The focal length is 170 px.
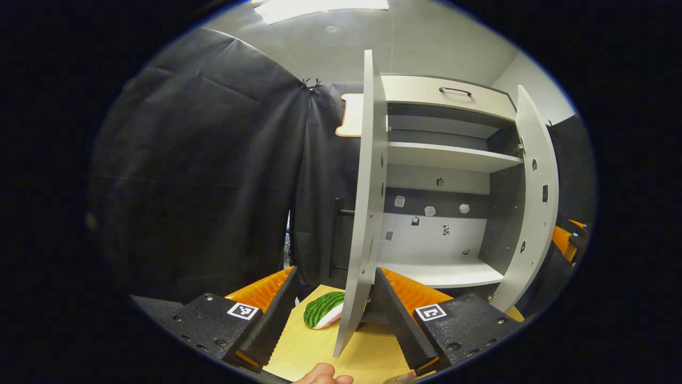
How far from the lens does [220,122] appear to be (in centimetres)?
44.1

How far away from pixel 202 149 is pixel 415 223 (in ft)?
2.83

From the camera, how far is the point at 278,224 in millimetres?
779

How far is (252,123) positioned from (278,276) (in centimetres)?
67.9

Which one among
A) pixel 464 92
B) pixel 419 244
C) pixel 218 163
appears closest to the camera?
pixel 464 92

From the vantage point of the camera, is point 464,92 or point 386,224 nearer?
point 464,92

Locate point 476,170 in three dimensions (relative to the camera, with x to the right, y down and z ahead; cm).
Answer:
(57.3, -11.1, 55.1)

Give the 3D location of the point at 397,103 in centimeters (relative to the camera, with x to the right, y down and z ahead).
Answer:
(17.9, -32.5, 45.1)

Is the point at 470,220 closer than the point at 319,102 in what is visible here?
Yes

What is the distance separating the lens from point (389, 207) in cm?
69.1

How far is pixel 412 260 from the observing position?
0.60 m

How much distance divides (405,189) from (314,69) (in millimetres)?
1506

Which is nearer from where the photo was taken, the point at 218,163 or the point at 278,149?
the point at 218,163

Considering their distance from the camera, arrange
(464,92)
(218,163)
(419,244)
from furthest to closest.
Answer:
(419,244) → (218,163) → (464,92)

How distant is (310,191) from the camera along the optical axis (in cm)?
82.0

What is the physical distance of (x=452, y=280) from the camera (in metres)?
0.38

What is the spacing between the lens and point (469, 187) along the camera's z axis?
1.897 ft

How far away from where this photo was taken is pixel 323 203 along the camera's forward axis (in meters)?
0.81

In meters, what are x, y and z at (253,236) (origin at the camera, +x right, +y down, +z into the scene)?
(-0.369, 0.205, 0.635)

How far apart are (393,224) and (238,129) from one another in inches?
29.98

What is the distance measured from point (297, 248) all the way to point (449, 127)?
38.32 inches

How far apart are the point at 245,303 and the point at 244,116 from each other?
0.70m

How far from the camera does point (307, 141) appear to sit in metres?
0.82
